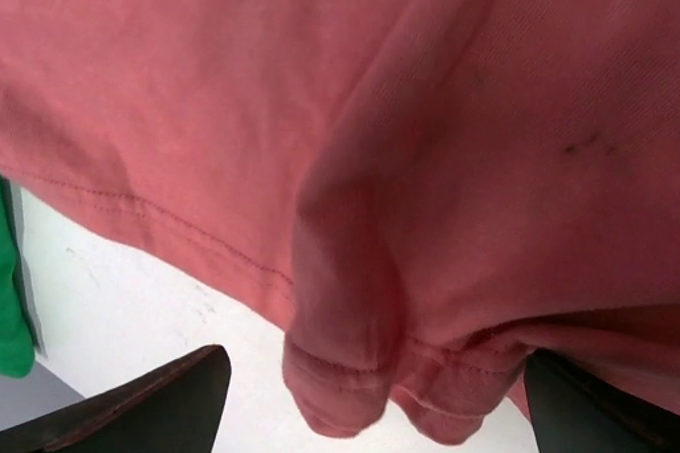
To centre the salmon-pink t-shirt at (450, 171) in the shot, which way should the camera pan, right or left?
A. right B. left

A

If this photo were rotated 90 degrees clockwise, would the salmon-pink t-shirt at (450, 171) end up nearer the top or bottom?
A. bottom B. top

A

